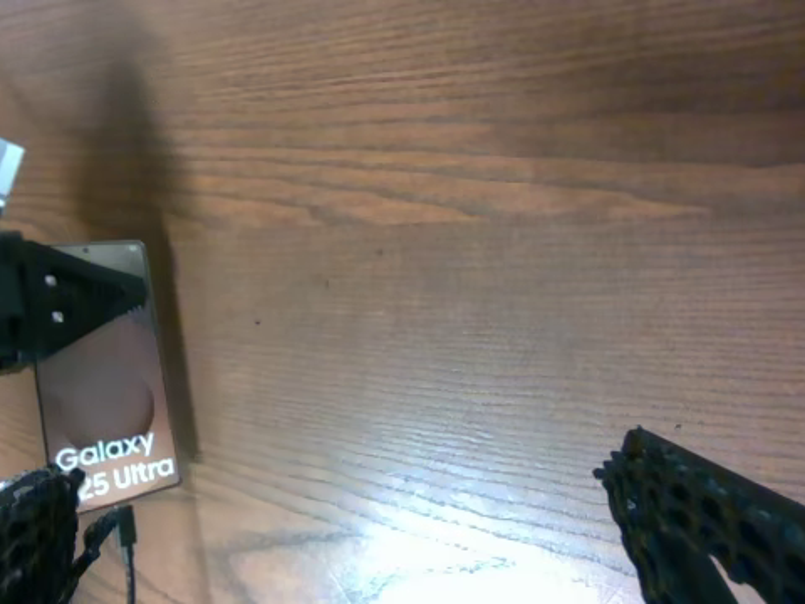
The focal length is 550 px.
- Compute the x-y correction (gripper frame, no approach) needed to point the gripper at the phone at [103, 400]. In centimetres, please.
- 13.8 centimetres to the left, then 12.5 centimetres down.
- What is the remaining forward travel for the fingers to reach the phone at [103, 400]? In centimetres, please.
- 20.8 centimetres.
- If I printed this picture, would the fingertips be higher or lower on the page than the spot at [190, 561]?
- Higher.
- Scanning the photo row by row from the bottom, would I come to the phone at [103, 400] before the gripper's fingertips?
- No.
